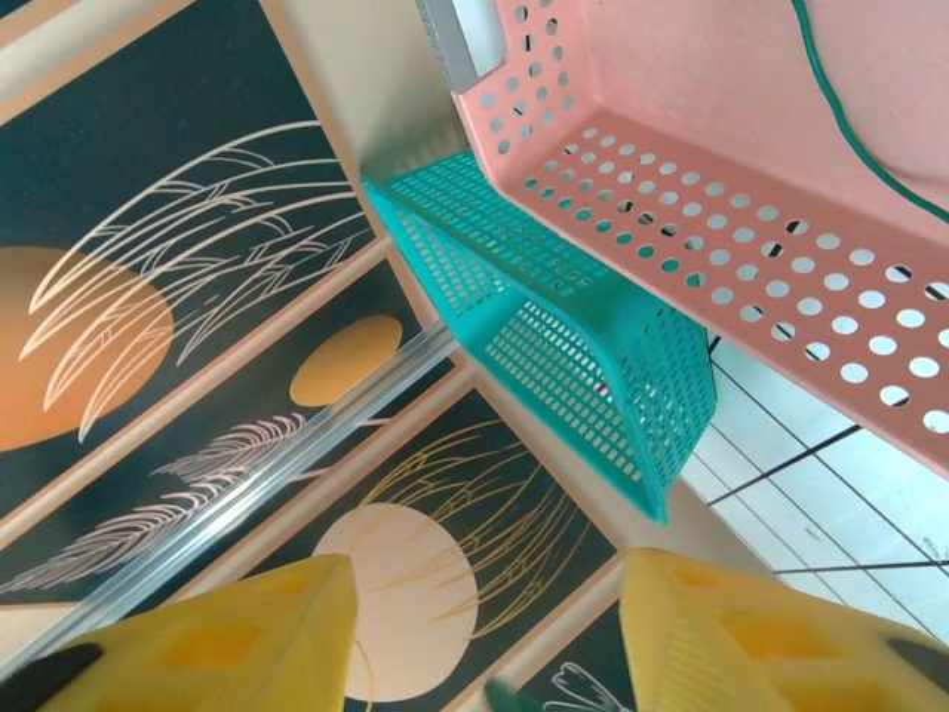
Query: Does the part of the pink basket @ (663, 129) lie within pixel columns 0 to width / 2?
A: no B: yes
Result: A
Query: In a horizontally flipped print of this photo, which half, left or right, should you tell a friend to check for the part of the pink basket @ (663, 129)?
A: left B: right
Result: A
